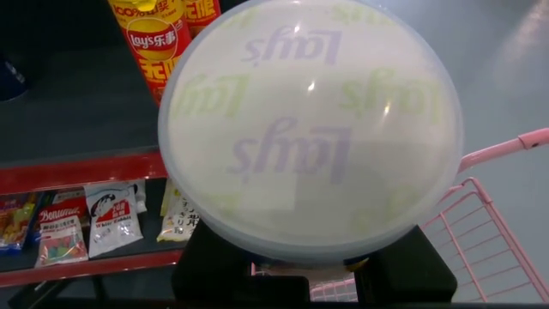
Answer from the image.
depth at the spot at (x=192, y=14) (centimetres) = 38.7
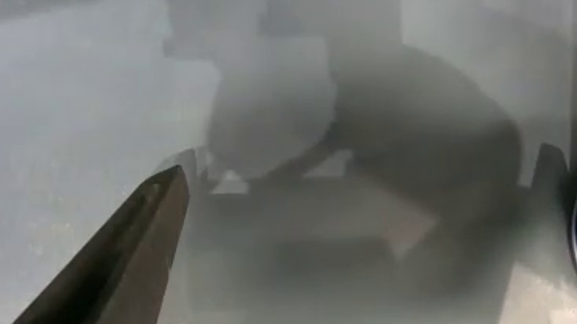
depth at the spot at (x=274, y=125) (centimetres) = 15.0
